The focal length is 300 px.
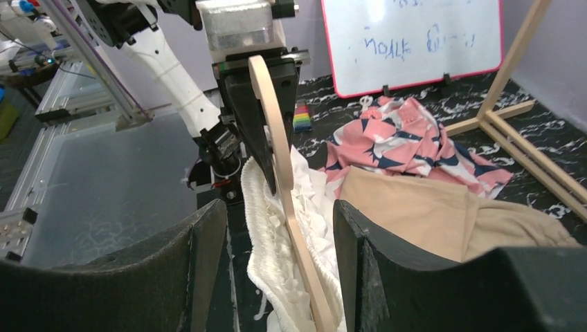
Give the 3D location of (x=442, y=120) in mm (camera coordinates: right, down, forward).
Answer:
(355, -116, 714)

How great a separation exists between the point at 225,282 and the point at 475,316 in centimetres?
54.5

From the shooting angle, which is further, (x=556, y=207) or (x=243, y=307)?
(x=556, y=207)

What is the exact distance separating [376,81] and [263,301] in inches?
22.94

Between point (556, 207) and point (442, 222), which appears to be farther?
point (556, 207)

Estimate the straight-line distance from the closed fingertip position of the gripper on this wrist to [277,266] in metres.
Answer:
0.128

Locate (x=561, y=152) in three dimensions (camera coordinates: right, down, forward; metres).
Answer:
(0.560, -0.035, 0.621)

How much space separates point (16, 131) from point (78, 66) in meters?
1.678

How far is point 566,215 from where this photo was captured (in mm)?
536

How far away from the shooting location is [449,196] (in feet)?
1.704

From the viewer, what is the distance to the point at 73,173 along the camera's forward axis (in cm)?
76.0

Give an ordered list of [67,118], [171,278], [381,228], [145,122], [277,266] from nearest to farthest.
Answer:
[171,278] → [381,228] → [277,266] → [145,122] → [67,118]

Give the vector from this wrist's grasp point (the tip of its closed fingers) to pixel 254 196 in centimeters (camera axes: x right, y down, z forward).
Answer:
(-3.2, 1.1, 15.6)

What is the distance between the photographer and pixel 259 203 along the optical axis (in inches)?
11.91

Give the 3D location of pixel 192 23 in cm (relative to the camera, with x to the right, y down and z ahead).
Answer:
(-10.5, -15.2, 31.0)

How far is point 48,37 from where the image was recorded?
1.066 meters

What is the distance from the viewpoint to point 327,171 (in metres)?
0.650

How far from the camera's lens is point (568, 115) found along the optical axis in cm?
67.6

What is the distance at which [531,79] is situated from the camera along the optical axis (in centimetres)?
74.7

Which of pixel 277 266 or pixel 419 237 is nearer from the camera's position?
pixel 277 266

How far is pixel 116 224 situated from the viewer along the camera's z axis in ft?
2.117

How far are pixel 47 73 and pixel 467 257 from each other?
143.4 centimetres

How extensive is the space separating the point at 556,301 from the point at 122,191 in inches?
31.42

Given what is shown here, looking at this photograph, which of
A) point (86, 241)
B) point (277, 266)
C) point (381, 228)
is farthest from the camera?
point (86, 241)

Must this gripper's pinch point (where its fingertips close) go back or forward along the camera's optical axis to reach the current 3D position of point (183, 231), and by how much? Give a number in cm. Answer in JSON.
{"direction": "back", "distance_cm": 5.2}

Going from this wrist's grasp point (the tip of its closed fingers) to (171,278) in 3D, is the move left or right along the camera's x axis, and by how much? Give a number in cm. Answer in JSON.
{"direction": "left", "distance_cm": 2.4}

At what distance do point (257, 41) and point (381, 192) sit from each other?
42.8cm
